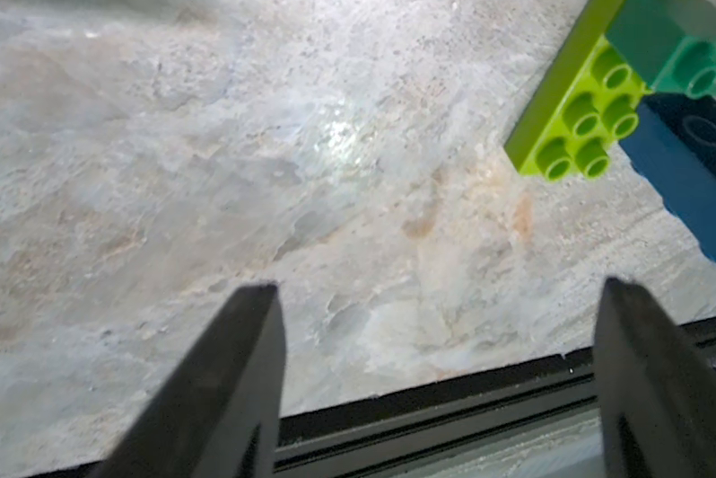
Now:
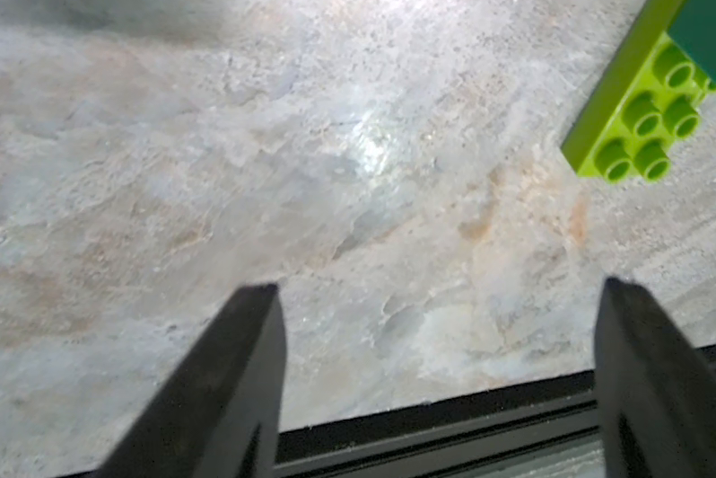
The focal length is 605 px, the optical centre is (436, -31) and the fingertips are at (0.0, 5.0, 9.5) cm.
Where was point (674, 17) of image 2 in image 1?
[611, 20]
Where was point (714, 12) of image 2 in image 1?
[650, 16]
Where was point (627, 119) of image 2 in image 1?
[567, 119]
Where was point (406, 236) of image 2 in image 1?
[349, 236]
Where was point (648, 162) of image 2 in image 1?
[588, 160]
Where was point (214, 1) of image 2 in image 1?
[141, 7]
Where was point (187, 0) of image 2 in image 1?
[111, 6]
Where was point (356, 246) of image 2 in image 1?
[298, 247]
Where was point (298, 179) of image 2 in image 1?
[235, 182]
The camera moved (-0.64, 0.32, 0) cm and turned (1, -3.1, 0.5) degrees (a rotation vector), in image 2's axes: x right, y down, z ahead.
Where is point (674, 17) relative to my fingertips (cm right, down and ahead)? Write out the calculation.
In image 1: (611, 20)
Lens distortion: small
With the camera's turn undone = (611, 20) rotated by (-1, 3.1, -0.5) degrees = (648, 30)
Disparity in x = 648 - 674 = -26 px
Pixels from centre = 648 - 436 = 212 px
Depth = (focal length · move right - pixels from centre · move ahead) / disparity = (605 · (-0.64) - 212 · 0) / (-26) = (-387.2 - 0) / (-26) = -387.2 / (-26) = 14.9 cm
Right of the camera = (x - centre x) · depth / focal length = (674 - 436) · 14.9 / 605 = 5.9 cm
Down from the camera = (y - centre y) · depth / focal length = (17 - (-31)) · 14.9 / 605 = 1.2 cm
From the fingertips = (right, down, depth) - fingertips = (5.9, 1.2, 14.9) - (0.0, 5.0, 9.5) = (5.9, -3.8, 5.4) cm
Between the fingers? no
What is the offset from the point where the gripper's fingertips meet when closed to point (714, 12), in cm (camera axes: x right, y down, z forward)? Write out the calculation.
In image 1: (650, 16)
Lens distortion: small
With the camera's turn undone = (650, 16) rotated by (-1, 3.1, -0.5) degrees = (688, 26)
Disparity in x = 688 - 714 = -26 px
Pixels from centre = 688 - 436 = 252 px
Depth = (focal length · move right - pixels from centre · move ahead) / disparity = (605 · (-0.64) - 252 · 0) / (-26) = (-387.2 - 0) / (-26) = -387.2 / (-26) = 14.9 cm
Right of the camera = (x - centre x) · depth / focal length = (714 - 436) · 14.9 / 605 = 6.8 cm
Down from the camera = (y - centre y) · depth / focal length = (12 - (-31)) · 14.9 / 605 = 1.1 cm
From the fingertips = (right, down, depth) - fingertips = (6.8, 1.1, 14.9) - (0.0, 5.0, 9.5) = (6.8, -3.9, 5.4) cm
Between the fingers? no
